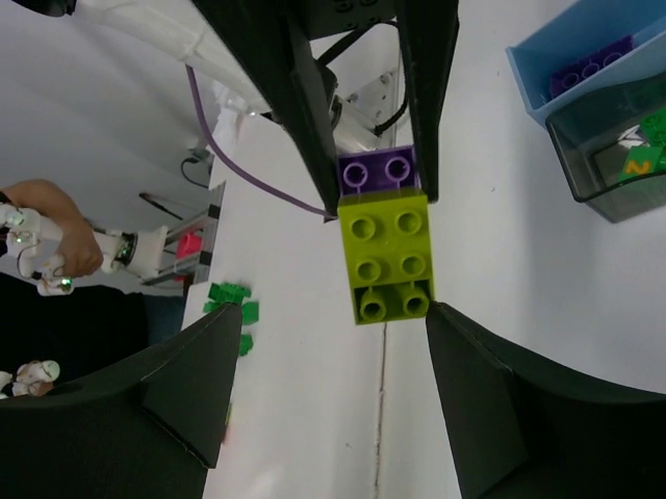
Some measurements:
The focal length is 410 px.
Query: Tell me if the purple brick at pixel (387, 168) is further right than the fingers.
Result: yes
Query: How far does the TCP still need to travel forward to reach the level of the purple brick at pixel (387, 168)?
Result: 46 millimeters
